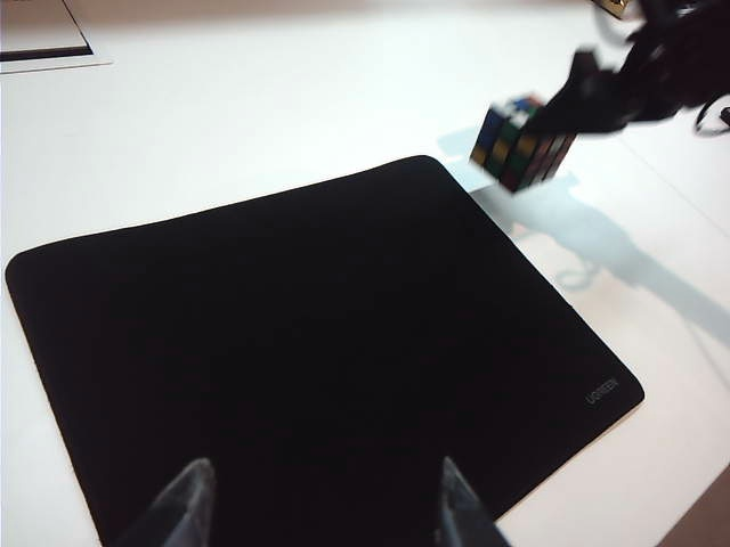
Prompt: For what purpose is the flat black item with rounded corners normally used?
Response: As a mouse pad.

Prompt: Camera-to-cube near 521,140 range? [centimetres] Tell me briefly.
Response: The depth at the cube near 521,140 is 42.4 centimetres.

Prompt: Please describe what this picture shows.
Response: A black mat lies on a white surface while a dark robotic gripper at the upper right holds a multicoloured puzzle cube, with two further gripper tips visible at the bottom edge.

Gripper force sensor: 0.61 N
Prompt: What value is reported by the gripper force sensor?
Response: 0.61 N

